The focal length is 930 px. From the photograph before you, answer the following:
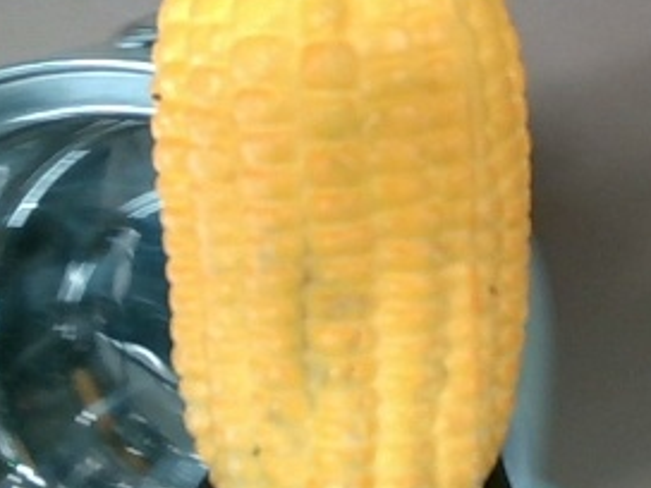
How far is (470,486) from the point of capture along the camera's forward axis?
12.5 centimetres

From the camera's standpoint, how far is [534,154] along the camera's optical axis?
1.199 ft

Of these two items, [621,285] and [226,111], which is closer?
[226,111]

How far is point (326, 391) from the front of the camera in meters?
0.119

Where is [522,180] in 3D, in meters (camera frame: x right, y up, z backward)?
(0.026, 0.008, -0.121)

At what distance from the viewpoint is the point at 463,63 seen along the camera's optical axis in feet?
0.360

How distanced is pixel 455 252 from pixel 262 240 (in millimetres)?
24

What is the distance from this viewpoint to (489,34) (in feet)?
0.371

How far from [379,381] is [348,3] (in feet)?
0.153

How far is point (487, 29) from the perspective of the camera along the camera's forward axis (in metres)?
0.113

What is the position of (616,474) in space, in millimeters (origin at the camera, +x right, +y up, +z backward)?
(122, -96, -389)

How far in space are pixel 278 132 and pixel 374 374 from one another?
33 millimetres

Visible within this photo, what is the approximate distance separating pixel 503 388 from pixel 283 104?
1.94 inches

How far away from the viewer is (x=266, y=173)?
0.362 ft

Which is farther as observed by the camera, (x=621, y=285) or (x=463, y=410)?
(x=621, y=285)

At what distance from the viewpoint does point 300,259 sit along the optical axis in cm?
11.3

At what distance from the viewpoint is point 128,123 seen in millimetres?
254

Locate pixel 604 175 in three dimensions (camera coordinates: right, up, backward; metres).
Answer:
(0.111, 0.027, -0.361)

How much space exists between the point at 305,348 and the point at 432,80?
0.120 feet
